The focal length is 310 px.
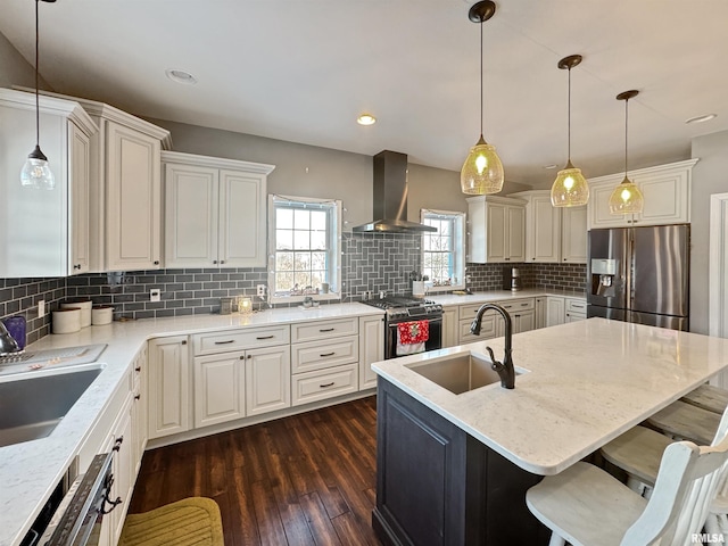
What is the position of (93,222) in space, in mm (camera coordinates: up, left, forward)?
(329, 1755, 2041)

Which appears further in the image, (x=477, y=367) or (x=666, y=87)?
(x=666, y=87)

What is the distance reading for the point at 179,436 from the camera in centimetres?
247

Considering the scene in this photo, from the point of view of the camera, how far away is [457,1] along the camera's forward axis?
4.87 feet

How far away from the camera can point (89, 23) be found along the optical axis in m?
1.64

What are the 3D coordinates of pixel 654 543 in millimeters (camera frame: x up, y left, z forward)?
(-734, -790, 854)

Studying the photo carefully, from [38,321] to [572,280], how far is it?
602 cm

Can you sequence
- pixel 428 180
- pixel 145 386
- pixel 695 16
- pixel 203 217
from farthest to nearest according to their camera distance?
pixel 428 180 > pixel 203 217 > pixel 145 386 > pixel 695 16

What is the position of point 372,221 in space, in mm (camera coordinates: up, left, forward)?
(637, -105, 3867)

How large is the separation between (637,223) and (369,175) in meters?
3.08

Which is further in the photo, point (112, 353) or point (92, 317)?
point (92, 317)

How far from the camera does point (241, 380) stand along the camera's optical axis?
258 centimetres

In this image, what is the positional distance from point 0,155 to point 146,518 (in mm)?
2030

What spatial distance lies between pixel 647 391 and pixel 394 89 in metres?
2.29

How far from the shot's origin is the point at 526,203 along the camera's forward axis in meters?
4.79

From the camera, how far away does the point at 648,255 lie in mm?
3350

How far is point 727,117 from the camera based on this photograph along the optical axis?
274 centimetres

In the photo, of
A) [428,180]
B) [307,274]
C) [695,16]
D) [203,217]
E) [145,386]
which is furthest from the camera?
[428,180]

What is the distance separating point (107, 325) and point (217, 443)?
1248mm

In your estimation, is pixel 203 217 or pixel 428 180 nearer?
pixel 203 217

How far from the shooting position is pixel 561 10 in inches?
60.3

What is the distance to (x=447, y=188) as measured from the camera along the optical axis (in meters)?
4.47

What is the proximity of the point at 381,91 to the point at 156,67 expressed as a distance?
149cm
